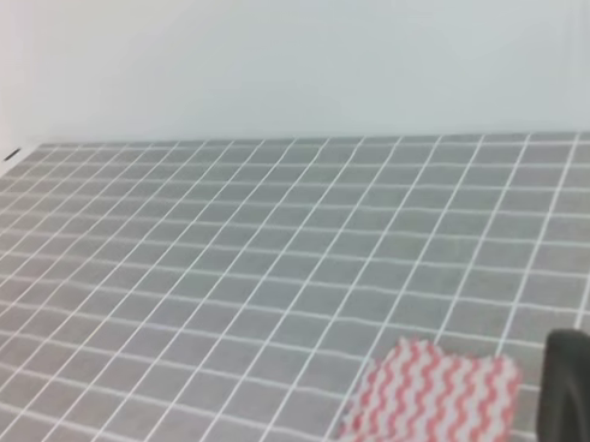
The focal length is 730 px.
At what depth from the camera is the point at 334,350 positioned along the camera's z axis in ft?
1.859

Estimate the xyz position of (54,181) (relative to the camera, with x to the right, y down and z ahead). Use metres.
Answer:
(-0.315, -0.051, 0.968)

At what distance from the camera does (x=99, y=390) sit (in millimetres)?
611

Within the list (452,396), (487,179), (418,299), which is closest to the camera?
(452,396)

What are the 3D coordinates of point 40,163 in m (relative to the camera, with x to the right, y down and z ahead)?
(-0.353, -0.079, 1.025)

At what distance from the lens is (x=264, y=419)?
1.743 feet

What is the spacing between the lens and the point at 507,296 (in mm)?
559

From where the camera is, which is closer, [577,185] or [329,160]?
[577,185]

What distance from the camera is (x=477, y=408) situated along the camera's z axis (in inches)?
18.83

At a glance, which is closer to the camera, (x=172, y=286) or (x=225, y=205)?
(x=172, y=286)

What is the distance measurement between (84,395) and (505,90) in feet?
1.567

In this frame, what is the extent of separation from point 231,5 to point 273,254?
0.283 meters

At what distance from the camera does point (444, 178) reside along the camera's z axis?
70.9 centimetres

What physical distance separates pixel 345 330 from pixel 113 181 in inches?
17.73

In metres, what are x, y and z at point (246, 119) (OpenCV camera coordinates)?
(-0.058, -0.123, 0.887)

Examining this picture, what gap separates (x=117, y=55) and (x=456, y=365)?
60.1cm

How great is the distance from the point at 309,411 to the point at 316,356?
0.053m

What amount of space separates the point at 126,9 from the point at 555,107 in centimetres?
48.7

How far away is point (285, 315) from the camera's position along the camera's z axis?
61.7 centimetres

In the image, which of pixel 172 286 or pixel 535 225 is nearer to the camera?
pixel 535 225

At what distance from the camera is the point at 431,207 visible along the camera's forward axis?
0.678 metres

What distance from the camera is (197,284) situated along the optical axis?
0.690 m

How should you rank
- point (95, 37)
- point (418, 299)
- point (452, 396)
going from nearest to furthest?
point (452, 396), point (418, 299), point (95, 37)
